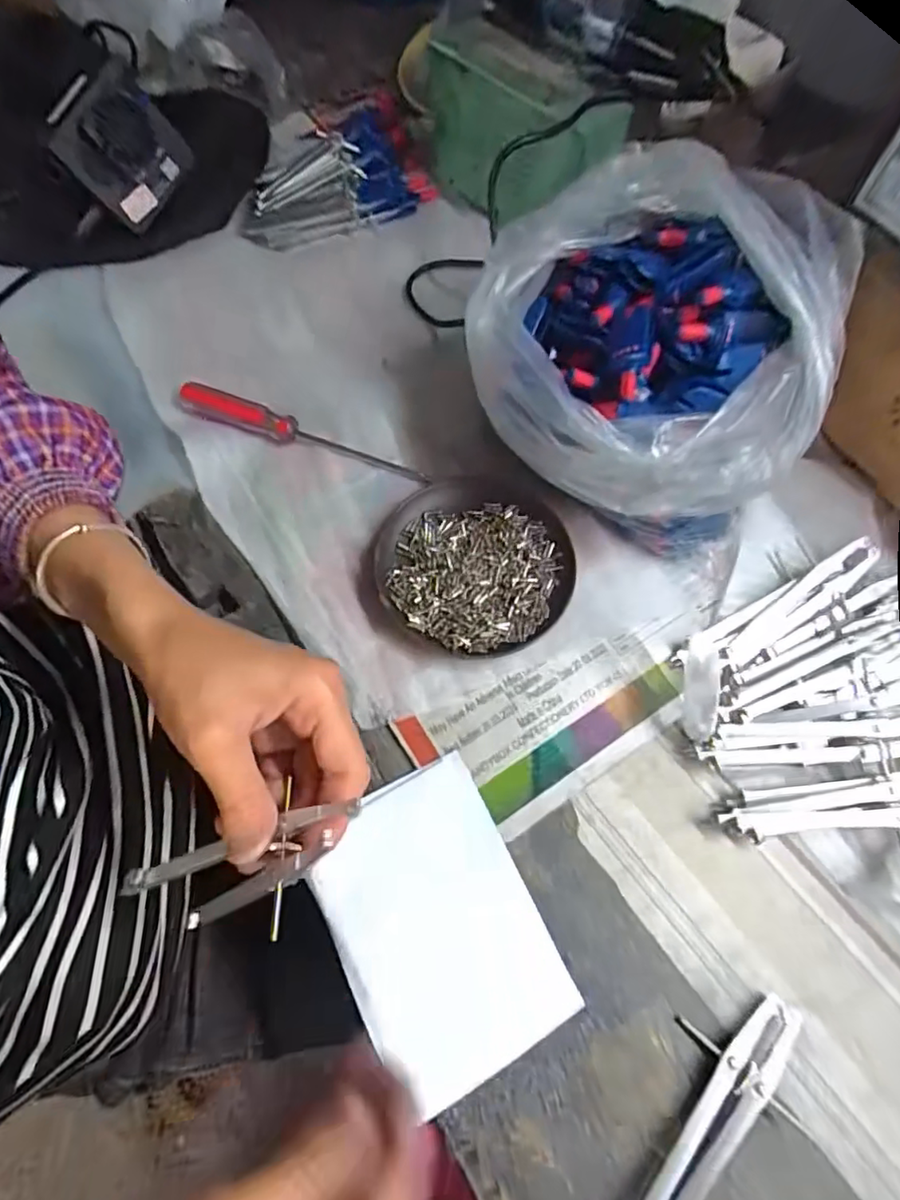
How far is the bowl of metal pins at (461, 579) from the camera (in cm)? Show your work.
Edges: (370, 565), (576, 565)
Actual size across the line of sight ≈ 12.7 cm
Size in the image = 576 − 370 = 206 px
Focal length ≈ 590 px
Distance from the camera = focal length × actual size / size in the image = 590 × 12.7 / 206 = 36.4 cm
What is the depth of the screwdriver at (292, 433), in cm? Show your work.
Edges: (177, 391), (429, 480)
Actual size across the line of sight ≈ 18.2 cm
Size in the image = √((429 − 177)² + (480 − 391)²) = 267 px
Distance from the camera = focal length × actual size / size in the image = 590 × 18.2 / 267 = 40.2 cm
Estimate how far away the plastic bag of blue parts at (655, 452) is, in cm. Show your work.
Edges: (790, 178), (571, 498)
Actual size across the line of sight ≈ 22.9 cm
Size in the image = √((790 − 571)² + (498 − 178)²) = 388 px
Distance from the camera = focal length × actual size / size in the image = 590 × 22.9 / 388 = 34.8 cm
